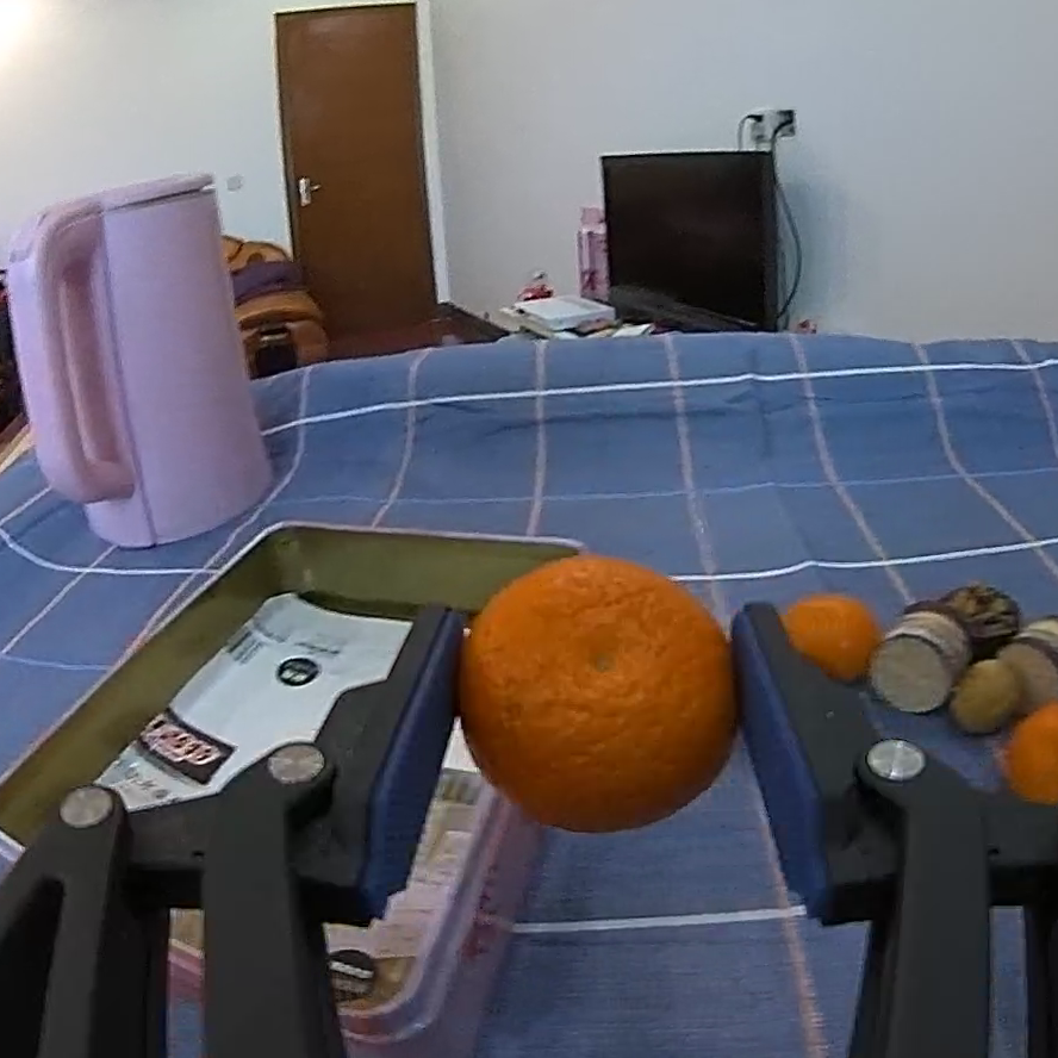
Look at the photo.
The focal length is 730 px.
Prompt: Consider two statements: the orange at (592, 674) is to the right of the pink kettle, and the orange at (592, 674) is to the left of the pink kettle. Which statement fails, the first claim or the second claim?
Response: The second claim

Prompt: If you need the longer item, which of the orange at (592, 674) or the pink kettle should you not choose?
Response: The orange

Prompt: If this shot were printed on clear film and looked at from the front, would the orange at (592, 674) appear on the right or left of the pink kettle?
Response: Right

Prompt: To focus on the pink kettle instead of the orange at (592, 674), should a photographer set the lens nearer or farther?
Response: Farther

Prompt: Of the statements the orange at (592, 674) is nearer or the pink kettle is nearer, regarding closeness to the lens, which one is an error?
Response: The pink kettle is nearer

